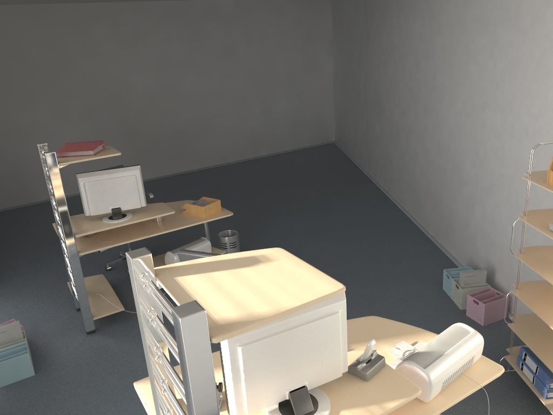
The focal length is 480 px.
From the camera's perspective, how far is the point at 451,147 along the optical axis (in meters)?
4.68

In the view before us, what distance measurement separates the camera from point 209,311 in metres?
1.44

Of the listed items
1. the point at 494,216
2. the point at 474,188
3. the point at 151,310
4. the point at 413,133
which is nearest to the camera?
the point at 151,310

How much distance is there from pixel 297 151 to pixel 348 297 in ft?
20.0

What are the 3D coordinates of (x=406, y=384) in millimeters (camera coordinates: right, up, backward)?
(524, -711, -1924)

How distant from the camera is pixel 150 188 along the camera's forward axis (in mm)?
8156

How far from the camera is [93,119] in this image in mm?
7945

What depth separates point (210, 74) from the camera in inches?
347

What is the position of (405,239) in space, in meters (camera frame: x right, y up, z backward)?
(1.46, -0.36, -5.44)

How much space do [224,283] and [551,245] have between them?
7.86 feet

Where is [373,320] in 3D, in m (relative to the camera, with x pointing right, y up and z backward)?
(0.54, -0.62, -2.65)

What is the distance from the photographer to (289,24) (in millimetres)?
9402

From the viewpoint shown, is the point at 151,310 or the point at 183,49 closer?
the point at 151,310

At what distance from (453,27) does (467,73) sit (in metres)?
0.51

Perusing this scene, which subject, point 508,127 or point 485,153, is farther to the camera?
point 485,153

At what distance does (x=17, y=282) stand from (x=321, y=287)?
462cm

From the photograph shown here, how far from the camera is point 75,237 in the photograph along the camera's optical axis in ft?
12.6

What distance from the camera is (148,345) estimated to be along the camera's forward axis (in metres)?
1.74

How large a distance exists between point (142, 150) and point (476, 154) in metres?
5.99

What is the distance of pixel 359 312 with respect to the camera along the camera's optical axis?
160 inches

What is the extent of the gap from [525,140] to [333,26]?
7056mm

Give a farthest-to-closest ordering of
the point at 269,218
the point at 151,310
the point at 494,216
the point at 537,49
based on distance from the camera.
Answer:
the point at 269,218, the point at 494,216, the point at 537,49, the point at 151,310

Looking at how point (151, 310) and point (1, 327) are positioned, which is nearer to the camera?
point (151, 310)
